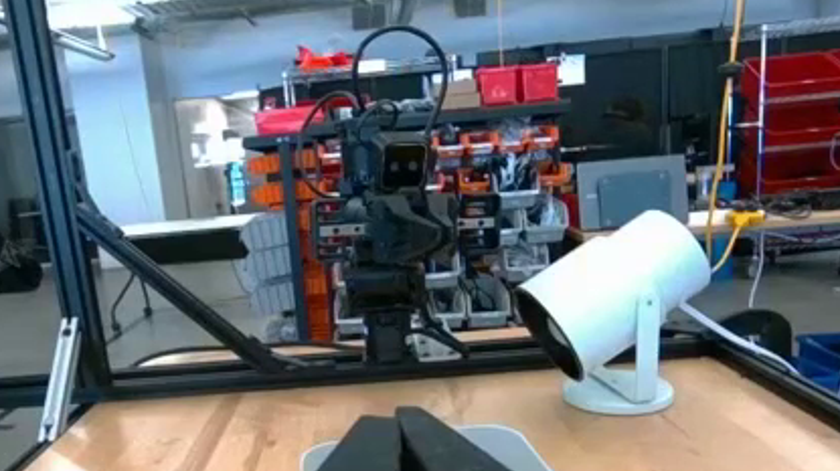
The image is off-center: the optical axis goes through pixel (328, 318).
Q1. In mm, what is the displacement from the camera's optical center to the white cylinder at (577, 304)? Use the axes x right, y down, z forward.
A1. (222, -13, 591)

